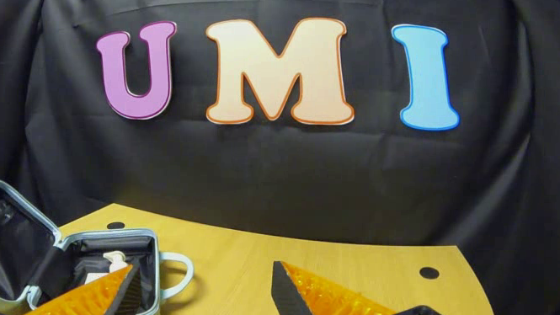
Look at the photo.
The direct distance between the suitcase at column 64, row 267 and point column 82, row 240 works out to 10.4 centimeters.
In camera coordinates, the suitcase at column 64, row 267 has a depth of 36.3 centimeters.
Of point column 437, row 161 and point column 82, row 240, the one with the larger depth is point column 437, row 161.
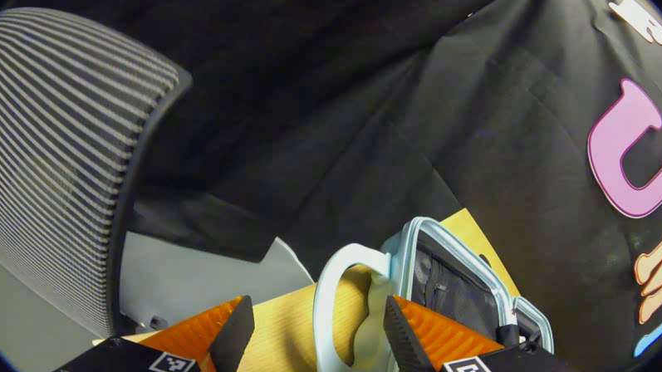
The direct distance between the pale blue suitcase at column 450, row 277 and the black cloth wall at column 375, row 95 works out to 53.3 centimeters.
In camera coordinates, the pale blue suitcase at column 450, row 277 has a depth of 26.5 centimeters.
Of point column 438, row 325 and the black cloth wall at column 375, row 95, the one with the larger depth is the black cloth wall at column 375, row 95.
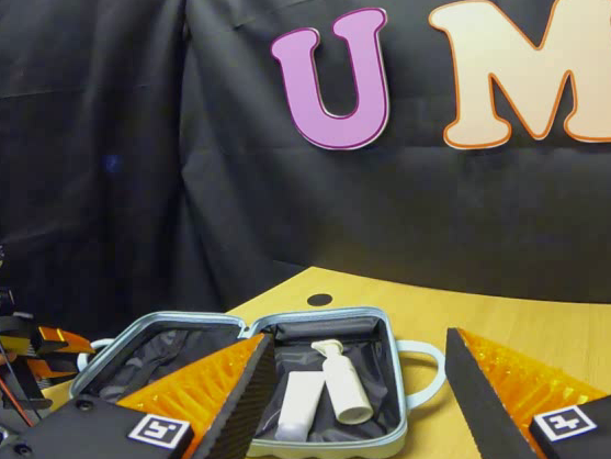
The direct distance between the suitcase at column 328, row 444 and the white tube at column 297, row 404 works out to 10.6 centimeters.
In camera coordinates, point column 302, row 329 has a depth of 56.0 centimeters.
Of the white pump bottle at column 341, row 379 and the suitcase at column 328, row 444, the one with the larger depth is the white pump bottle.
